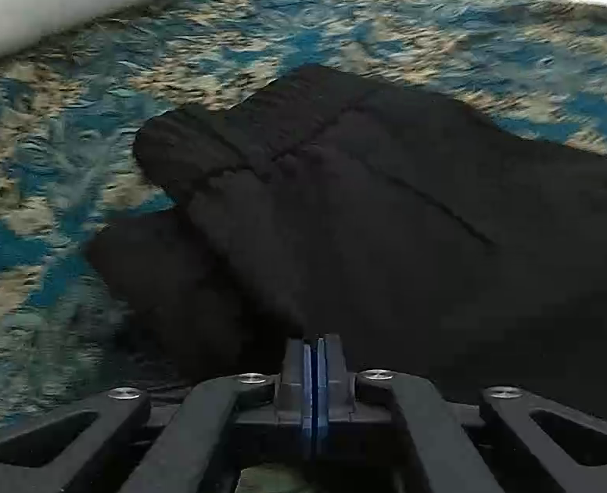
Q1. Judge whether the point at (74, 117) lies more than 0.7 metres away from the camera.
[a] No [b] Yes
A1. [a]

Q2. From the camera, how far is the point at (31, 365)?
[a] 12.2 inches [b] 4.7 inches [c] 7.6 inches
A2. [c]

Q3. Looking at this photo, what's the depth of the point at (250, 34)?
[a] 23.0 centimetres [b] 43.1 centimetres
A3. [b]

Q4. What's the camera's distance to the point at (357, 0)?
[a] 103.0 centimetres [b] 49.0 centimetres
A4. [b]

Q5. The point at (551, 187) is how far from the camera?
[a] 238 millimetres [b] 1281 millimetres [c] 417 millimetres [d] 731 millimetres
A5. [a]

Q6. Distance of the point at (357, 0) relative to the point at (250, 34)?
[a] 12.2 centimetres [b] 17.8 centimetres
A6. [a]

